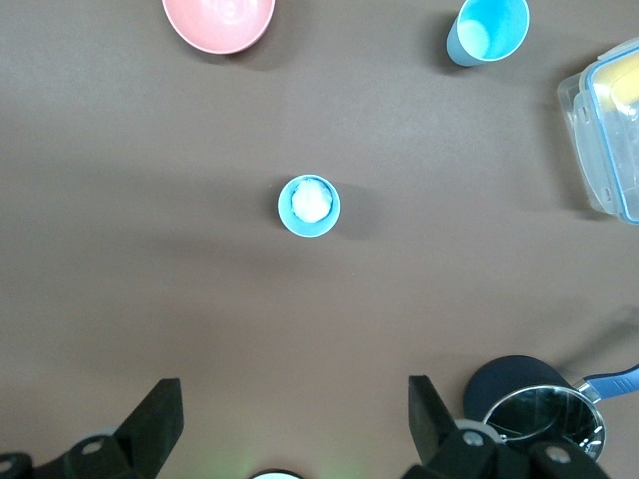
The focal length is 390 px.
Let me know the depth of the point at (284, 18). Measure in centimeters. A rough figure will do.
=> 50 cm
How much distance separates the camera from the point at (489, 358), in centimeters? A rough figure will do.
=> 60 cm
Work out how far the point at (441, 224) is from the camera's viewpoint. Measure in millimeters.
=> 553 mm
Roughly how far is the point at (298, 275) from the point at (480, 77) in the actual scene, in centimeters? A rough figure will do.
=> 37 cm
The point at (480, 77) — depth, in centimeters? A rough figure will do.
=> 50 cm
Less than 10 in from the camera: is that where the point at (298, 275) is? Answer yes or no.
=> no
